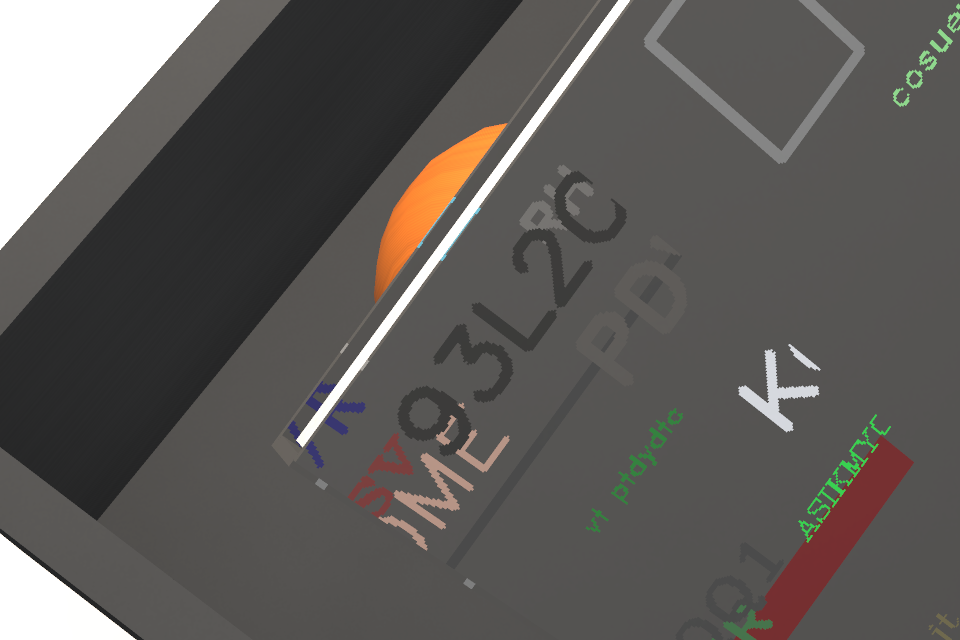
Q1. Which one is more in the foreground, the surface at (495, 333) or the surface at (76, 599)?
A1. surface at (495, 333)

Q2. Checking: how far is the surface at (159, 124) from the surface at (717, 286)? [metres] Number only.
A2. 0.136

Q3. How far back from the lens is the surface at (514, 275)? [metres] Number only.
A3. 0.231

Q4. Could you check which is nearer to the camera, the surface at (717, 286) or the surface at (54, 168)?
A4. surface at (717, 286)

